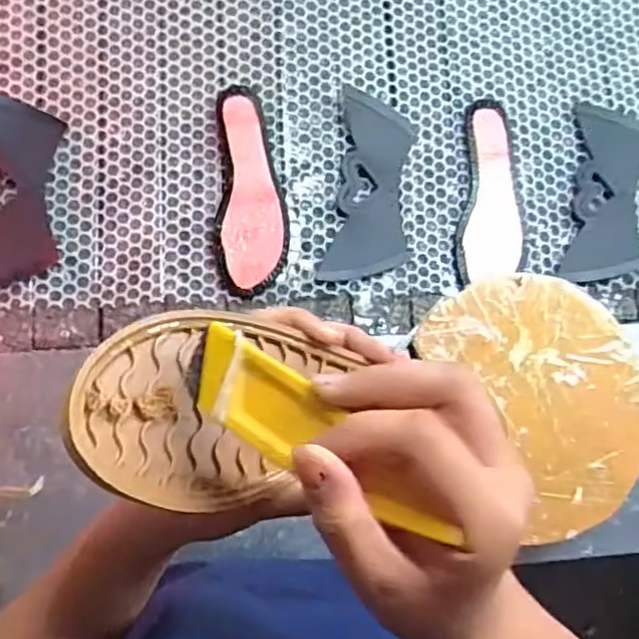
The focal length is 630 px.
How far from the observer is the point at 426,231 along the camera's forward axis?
0.708 meters

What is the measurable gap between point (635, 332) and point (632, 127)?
246 millimetres

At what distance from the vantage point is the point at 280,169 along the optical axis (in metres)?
0.700

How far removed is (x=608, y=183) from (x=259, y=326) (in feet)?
1.919

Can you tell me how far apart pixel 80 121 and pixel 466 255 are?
44.6 cm

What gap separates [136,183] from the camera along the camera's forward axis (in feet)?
2.253

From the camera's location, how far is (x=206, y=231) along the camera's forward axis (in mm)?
679

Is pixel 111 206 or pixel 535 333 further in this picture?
pixel 111 206

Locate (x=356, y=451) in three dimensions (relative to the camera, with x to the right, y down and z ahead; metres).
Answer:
(0.012, 0.044, 0.210)

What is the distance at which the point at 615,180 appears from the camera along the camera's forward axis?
28.72 inches

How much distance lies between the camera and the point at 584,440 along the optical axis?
1.916 feet

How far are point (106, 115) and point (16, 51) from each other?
11.9cm

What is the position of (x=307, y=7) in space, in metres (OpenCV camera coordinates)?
(-0.014, -0.357, 0.727)

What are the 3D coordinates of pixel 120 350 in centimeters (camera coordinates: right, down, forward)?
(-8.2, 1.3, 26.3)

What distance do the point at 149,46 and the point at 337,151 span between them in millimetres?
239

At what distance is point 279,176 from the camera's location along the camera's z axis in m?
0.697

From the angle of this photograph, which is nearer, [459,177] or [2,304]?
[2,304]

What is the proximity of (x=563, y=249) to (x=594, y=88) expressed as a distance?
0.206m

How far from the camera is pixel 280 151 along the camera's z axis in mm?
702

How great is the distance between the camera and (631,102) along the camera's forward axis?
2.463 feet
